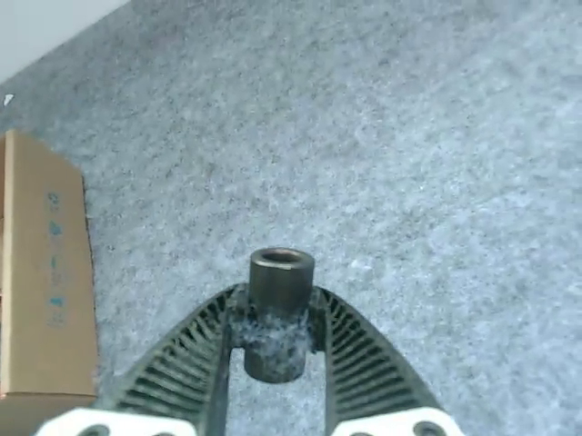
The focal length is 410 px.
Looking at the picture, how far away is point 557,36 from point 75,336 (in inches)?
10.83

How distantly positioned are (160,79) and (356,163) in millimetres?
166

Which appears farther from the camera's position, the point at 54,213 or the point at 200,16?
the point at 200,16

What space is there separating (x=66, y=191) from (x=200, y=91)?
10.3cm

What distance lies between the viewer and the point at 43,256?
20.8 cm

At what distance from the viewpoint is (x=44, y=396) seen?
0.173 m

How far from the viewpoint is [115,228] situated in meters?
0.245

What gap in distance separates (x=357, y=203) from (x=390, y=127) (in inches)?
1.72

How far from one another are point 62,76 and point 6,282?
8.56 inches

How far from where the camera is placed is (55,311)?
0.651 feet

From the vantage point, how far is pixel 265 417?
0.171 m

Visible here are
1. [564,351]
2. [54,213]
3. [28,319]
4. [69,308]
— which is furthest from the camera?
[54,213]

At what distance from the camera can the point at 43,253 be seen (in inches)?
8.21

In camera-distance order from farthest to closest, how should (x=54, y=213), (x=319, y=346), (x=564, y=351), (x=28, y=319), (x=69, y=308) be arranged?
1. (x=54, y=213)
2. (x=69, y=308)
3. (x=28, y=319)
4. (x=564, y=351)
5. (x=319, y=346)

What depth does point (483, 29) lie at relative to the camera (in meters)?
0.212

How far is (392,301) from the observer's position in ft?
0.565

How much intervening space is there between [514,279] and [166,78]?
9.73 inches

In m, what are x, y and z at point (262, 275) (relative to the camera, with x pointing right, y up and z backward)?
(-0.010, -0.015, -0.103)

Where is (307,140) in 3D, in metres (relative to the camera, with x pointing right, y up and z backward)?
(0.003, 0.042, -0.222)

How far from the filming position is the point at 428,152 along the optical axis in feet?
0.637

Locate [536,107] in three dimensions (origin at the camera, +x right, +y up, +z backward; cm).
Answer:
(10.5, 5.0, -18.5)

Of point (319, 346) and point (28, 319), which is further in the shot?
point (28, 319)

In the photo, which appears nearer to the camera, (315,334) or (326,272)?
(315,334)
